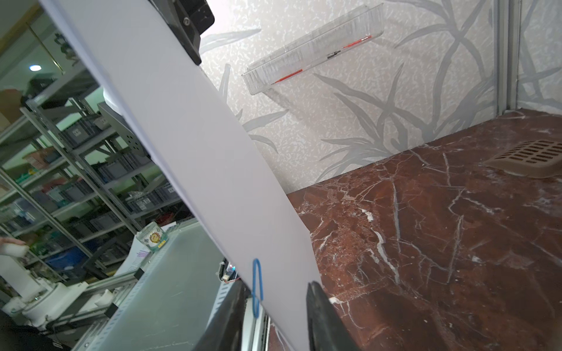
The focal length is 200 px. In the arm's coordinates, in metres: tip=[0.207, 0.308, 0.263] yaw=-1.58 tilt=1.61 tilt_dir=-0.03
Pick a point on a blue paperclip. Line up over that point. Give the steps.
Blue paperclip: pixel (256, 261)
Going straight down, the gripper lands at: (282, 300)
Error right in the picture ≈ -0.007 m
Error up in the picture ≈ 0.011 m
Picture right, in the arm's axes = (cos(yaw), sin(yaw)) = (cos(-1.58), sin(-1.58)) = (-0.009, -1.000)
Picture up, in the arm's axes = (-sin(yaw), cos(yaw)) = (1.000, -0.009)
Move = error right × picture right + error up × picture up = -0.007 × (-0.009, -1.000) + 0.011 × (1.000, -0.009) = (0.011, 0.007) m
Goal = tip + move = (0.207, 0.308) + (0.011, 0.007) = (0.218, 0.315) m
Length of the move = √(0.011² + 0.007²) = 0.013 m
Lined up already (within 0.02 m)? 0.013 < 0.02, so yes
